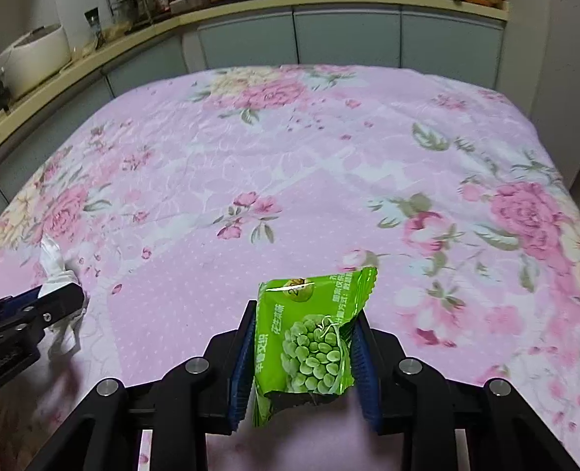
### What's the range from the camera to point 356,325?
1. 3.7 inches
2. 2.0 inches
1

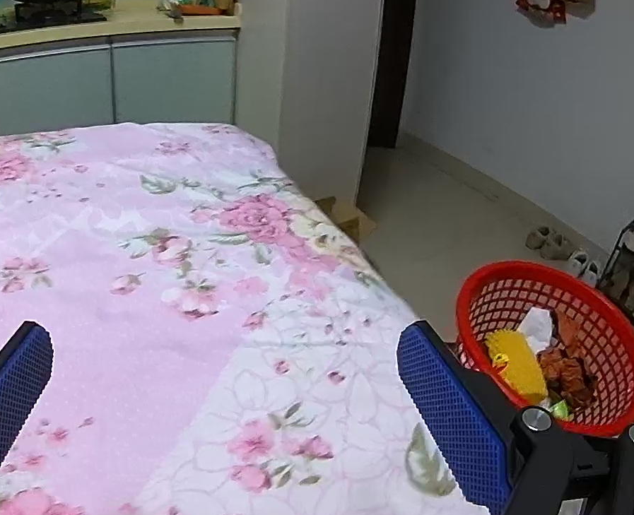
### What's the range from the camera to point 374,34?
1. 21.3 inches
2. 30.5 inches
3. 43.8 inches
3

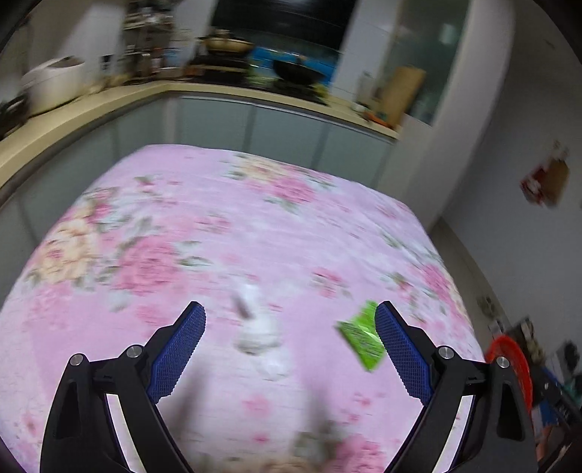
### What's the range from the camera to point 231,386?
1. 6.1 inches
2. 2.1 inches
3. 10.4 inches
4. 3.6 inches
1

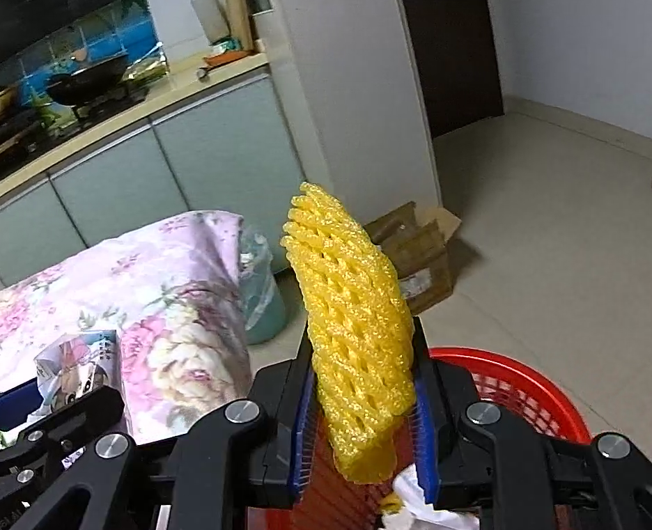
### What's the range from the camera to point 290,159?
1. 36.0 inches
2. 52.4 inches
2

